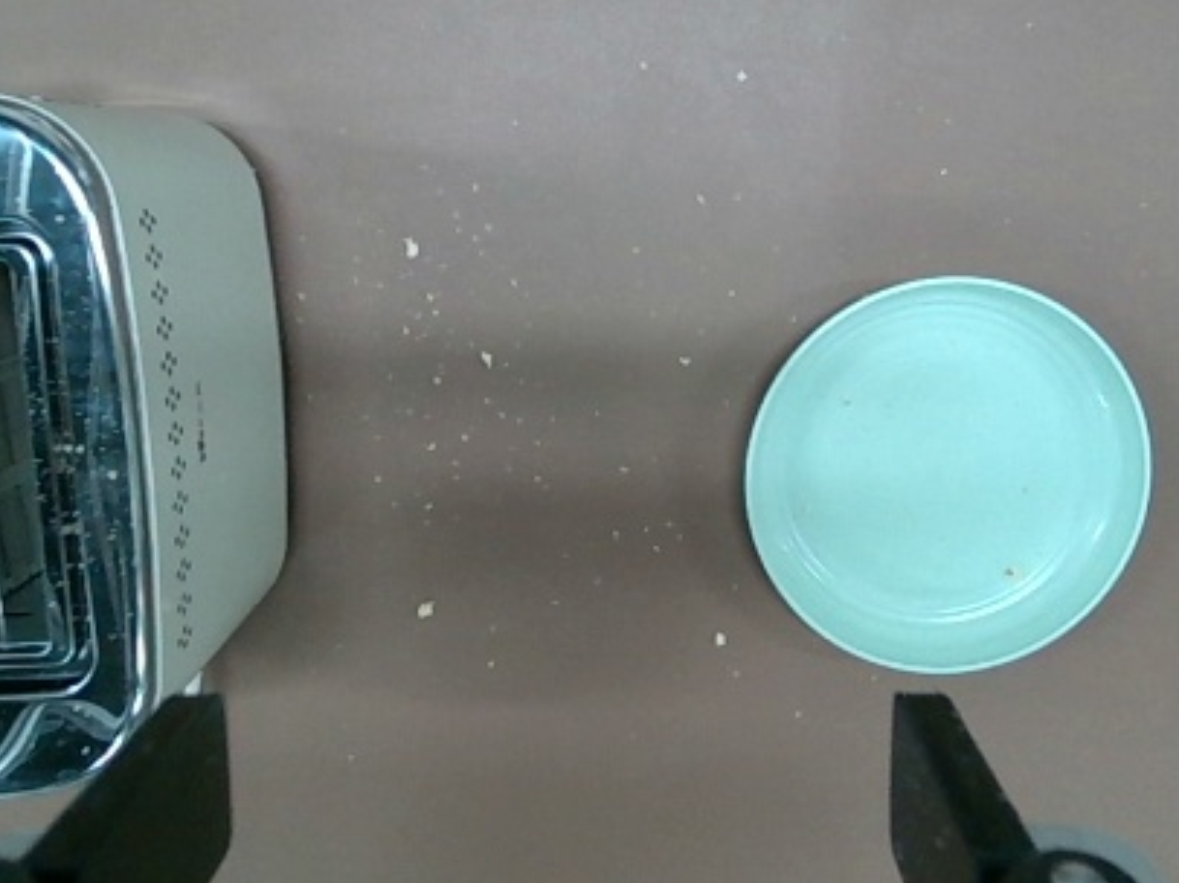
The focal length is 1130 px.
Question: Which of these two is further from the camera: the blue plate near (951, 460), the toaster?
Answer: the blue plate

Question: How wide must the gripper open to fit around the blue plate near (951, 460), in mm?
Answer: about 198mm

